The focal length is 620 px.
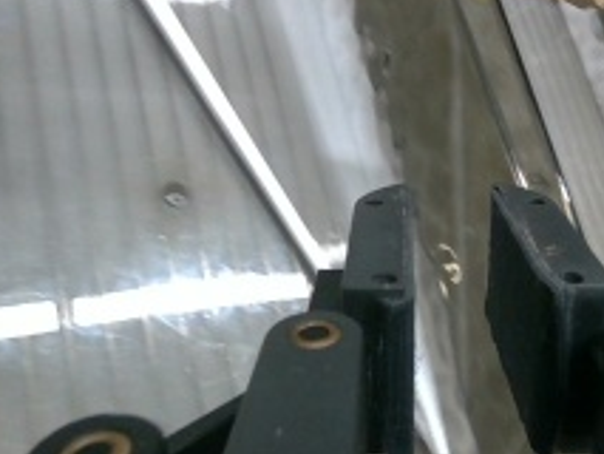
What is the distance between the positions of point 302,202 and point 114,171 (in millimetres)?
62

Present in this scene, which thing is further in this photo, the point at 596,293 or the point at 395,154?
the point at 395,154

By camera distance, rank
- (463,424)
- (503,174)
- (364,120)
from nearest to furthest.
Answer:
(503,174) < (463,424) < (364,120)

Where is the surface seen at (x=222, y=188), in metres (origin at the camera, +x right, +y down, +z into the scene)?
(-0.026, -0.013, 0.213)

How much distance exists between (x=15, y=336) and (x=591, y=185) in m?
0.258

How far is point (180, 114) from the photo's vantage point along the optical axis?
0.216m

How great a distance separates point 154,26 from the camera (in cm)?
22.3

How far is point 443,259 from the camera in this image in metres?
0.207

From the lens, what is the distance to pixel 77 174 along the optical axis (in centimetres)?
19.7

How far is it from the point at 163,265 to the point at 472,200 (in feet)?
0.322

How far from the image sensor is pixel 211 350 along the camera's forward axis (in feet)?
0.636

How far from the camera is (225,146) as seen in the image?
0.218 metres

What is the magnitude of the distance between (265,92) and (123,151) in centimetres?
5.8

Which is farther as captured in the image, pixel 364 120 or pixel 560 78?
pixel 560 78

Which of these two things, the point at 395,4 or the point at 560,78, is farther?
the point at 560,78

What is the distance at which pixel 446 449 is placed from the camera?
211mm

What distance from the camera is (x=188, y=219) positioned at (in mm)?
205

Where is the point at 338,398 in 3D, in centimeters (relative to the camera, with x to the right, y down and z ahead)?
(0.4, 1.7, 6.1)

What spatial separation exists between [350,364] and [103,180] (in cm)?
15.1

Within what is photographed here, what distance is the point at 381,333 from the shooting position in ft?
0.247

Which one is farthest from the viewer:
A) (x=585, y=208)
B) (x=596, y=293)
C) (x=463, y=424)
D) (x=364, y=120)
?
(x=585, y=208)

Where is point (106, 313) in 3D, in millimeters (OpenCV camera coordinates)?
(-54, 24, 186)

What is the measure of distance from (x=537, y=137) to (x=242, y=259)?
0.335 feet
